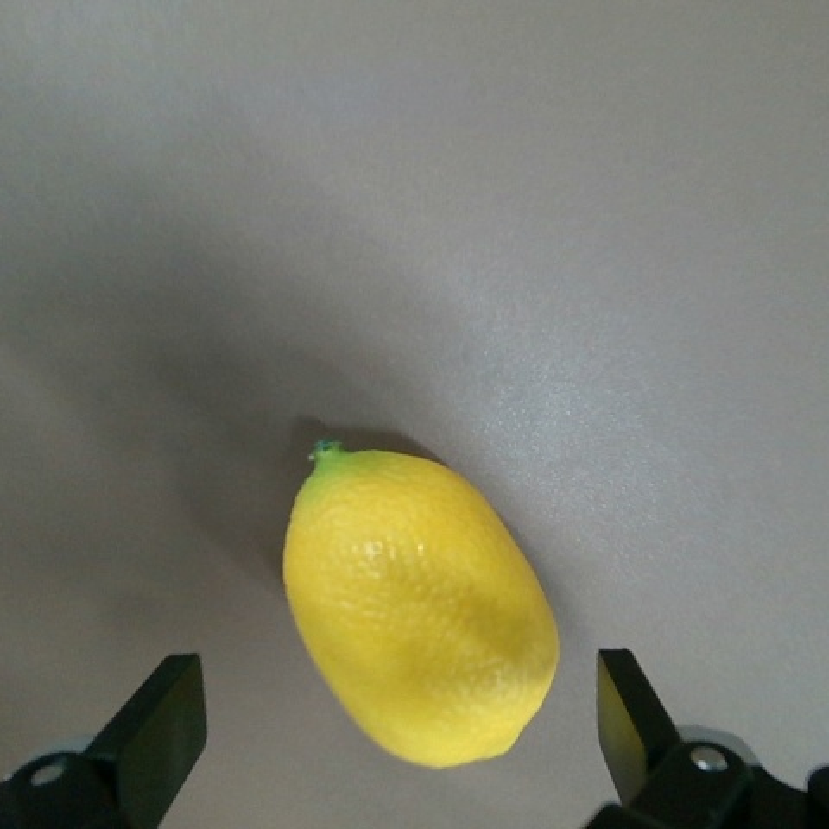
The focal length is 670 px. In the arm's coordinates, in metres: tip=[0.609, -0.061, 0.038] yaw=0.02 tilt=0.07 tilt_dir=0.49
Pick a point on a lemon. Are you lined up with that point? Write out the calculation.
Lemon: pixel (417, 605)
Where the gripper would land: (402, 660)
Offset right in the image ≈ 0.003 m
Offset up in the image ≈ 0.017 m
Image right, in the arm's axes = (cos(yaw), sin(yaw)) = (cos(0.02), sin(0.02)) = (1.000, 0.020)
Image up, in the arm's axes = (-sin(yaw), cos(yaw)) = (-0.020, 1.000)
Move = offset right * image right + offset up * image up = 0.003 * (1.000, 0.020) + 0.017 * (-0.020, 1.000) = (0.003, 0.017) m
Goal = tip + move = (0.609, -0.061) + (0.003, 0.017) = (0.612, -0.044) m
Length of the move = sqrt(0.003^2 + 0.017^2) = 0.017 m
Lined up (within 0.02 m)? 0.017 < 0.02, so yes
